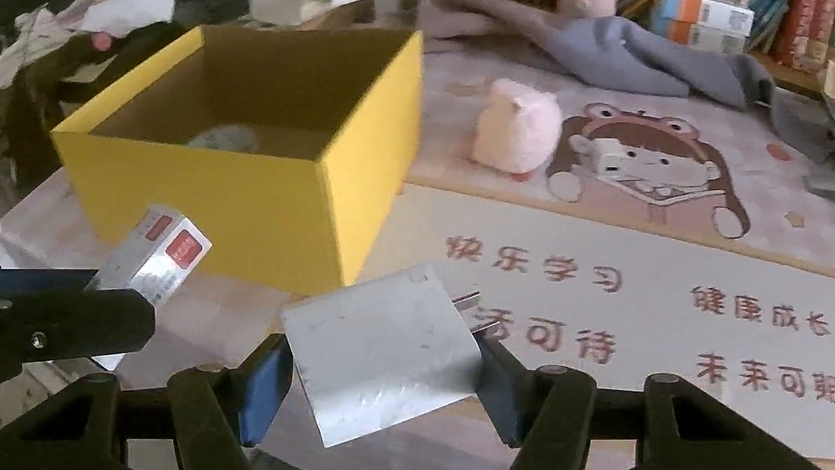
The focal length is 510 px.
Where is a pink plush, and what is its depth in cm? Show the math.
Position in the image: (520, 120)
Endpoints: (504, 171), (532, 88)
Apparent span = √((532 - 504)² + (171 - 88)²) = 88 px
Real span ≈ 7.7 cm
Depth = focal length × real span / apparent span = 510 × 7.7 / 88 = 44.6 cm
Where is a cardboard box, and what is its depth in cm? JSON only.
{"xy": [295, 218], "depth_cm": 30.8}
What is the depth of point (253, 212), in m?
0.316
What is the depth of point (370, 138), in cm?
34.6
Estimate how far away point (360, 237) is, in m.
0.364
